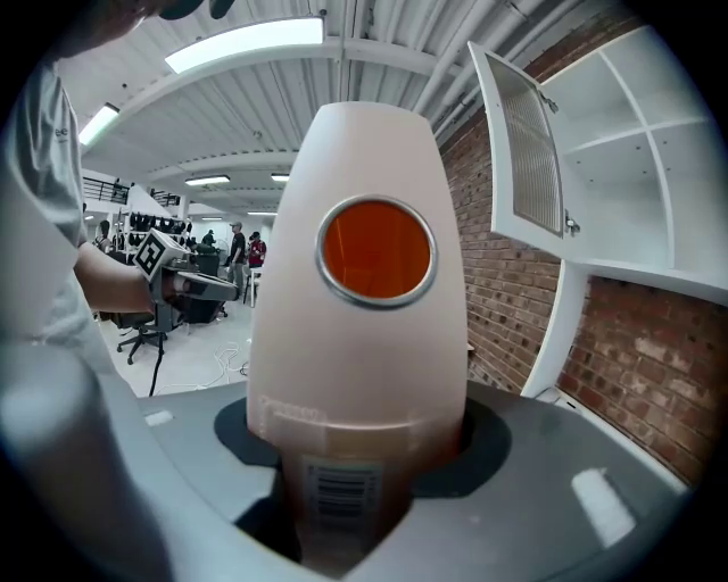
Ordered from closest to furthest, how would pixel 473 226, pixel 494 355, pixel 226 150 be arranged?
pixel 494 355 < pixel 473 226 < pixel 226 150

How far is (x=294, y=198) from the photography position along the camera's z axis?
70 millimetres

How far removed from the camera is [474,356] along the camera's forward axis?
0.955 metres

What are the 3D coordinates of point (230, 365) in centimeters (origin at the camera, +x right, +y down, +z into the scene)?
(-136.6, 79.1, 142.5)

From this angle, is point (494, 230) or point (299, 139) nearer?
point (494, 230)

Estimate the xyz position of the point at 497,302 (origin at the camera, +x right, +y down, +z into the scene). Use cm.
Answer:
(76.1, 8.2, 83.5)

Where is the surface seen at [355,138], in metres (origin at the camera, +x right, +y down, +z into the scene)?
(-0.005, -0.085, 0.079)

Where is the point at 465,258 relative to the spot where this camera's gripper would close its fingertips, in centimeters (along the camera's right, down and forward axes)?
(75.4, -27.2, 103.9)

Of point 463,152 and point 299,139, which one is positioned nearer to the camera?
point 463,152

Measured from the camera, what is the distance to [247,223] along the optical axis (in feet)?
14.663

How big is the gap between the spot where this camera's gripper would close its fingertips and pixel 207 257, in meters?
3.816

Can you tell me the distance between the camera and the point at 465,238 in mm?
1152

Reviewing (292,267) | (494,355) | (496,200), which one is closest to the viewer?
(292,267)

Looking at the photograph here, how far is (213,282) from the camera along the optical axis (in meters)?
0.229

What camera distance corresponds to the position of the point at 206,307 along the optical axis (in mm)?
246

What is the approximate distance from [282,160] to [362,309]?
11.056 feet

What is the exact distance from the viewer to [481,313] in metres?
0.953

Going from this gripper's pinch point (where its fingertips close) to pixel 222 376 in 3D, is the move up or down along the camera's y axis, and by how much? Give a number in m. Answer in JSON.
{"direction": "down", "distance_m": 0.776}

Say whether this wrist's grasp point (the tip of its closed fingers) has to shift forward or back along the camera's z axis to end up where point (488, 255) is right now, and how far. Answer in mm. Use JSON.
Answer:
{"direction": "forward", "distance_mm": 822}

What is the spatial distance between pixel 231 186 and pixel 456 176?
503.3 centimetres

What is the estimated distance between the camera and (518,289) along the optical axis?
2.320 ft

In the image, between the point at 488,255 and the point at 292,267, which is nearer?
the point at 292,267

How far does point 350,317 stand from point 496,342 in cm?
109.9

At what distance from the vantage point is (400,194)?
0.071 m

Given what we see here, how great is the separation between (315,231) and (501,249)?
3.710ft

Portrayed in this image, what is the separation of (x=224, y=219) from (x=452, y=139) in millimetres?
6134

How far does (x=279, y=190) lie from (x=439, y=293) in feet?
16.966
